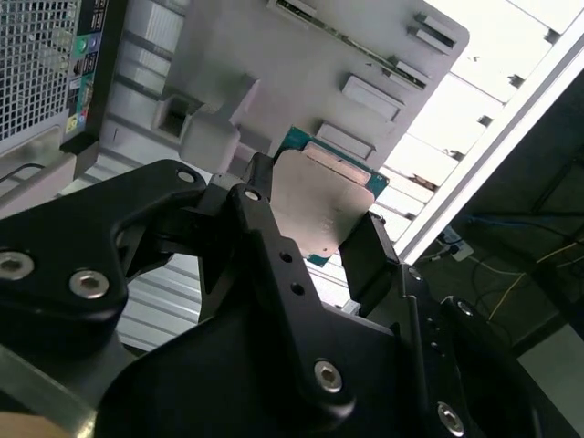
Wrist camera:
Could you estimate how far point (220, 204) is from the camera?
Maybe 11.2 centimetres.
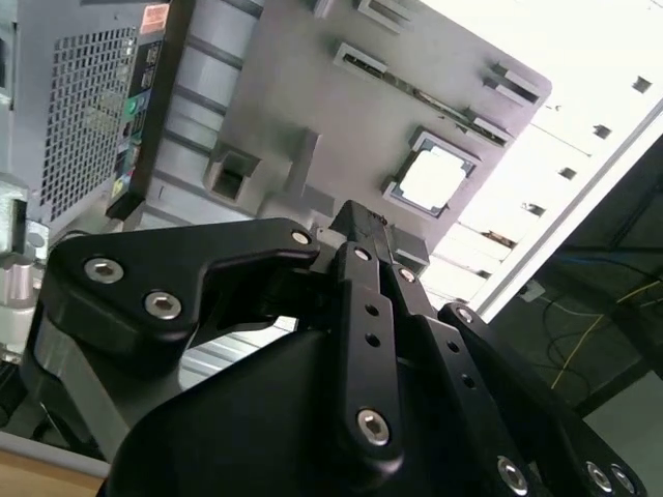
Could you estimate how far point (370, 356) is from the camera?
Maybe 8.0 centimetres.
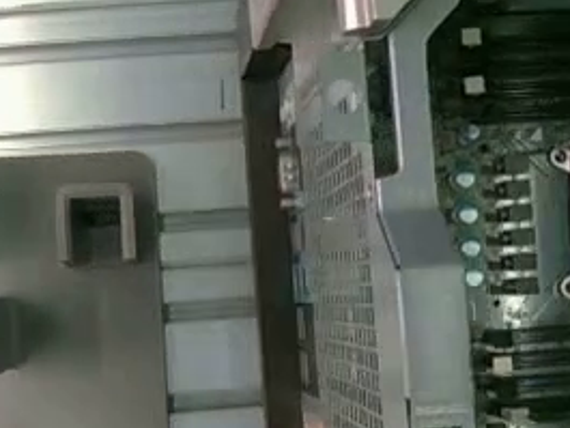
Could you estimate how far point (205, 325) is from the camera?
Maybe 37.3 centimetres.
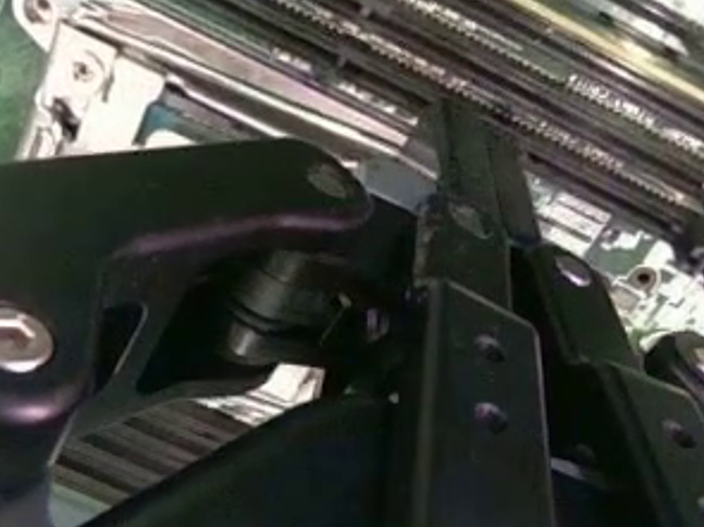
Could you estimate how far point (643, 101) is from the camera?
Maybe 16.7 centimetres.
